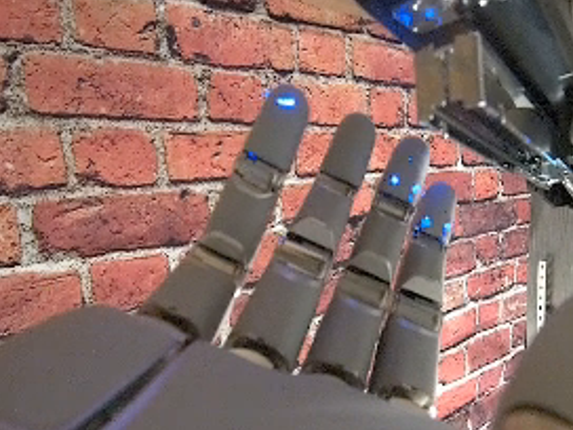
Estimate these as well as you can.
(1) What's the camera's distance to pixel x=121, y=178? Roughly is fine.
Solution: The z-distance from the camera to pixel x=121, y=178 is 0.58 metres.
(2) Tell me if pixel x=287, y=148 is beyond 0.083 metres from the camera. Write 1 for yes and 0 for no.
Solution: 1
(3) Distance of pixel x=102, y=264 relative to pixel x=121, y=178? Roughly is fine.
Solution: Measured in 3D, the distance from pixel x=121, y=178 to pixel x=102, y=264 is 0.09 metres.
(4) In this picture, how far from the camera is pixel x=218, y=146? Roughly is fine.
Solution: In camera coordinates, pixel x=218, y=146 has a depth of 0.64 metres.
